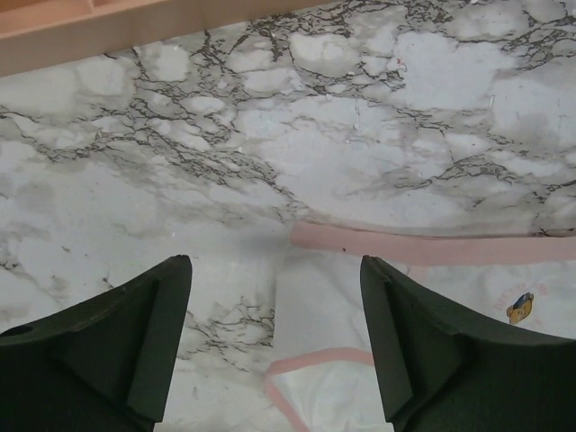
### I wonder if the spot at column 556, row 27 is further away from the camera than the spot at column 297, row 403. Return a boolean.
False

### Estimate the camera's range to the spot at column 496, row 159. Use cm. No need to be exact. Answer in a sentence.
The spot at column 496, row 159 sits about 20 cm away.

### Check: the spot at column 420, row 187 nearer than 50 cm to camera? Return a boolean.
True

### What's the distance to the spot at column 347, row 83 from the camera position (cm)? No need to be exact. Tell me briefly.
Estimated at 20 cm.

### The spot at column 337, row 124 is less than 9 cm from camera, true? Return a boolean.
False

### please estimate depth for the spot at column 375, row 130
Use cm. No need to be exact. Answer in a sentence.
The depth is 20 cm.

